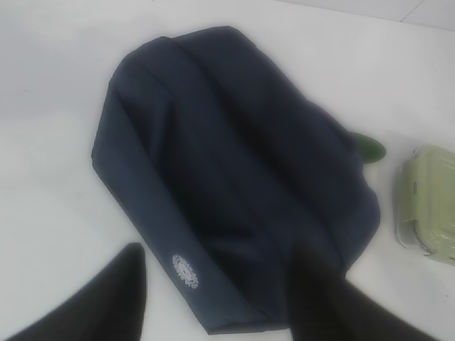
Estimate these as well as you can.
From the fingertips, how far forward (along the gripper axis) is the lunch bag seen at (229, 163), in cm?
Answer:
Measured along the approach axis, the fingertips are short of the lunch bag seen at (229, 163) by 11.2 cm.
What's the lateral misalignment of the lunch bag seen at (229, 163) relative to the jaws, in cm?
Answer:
Seen from the wrist camera, the lunch bag seen at (229, 163) is offset from the fingertips by 0.9 cm to the right.
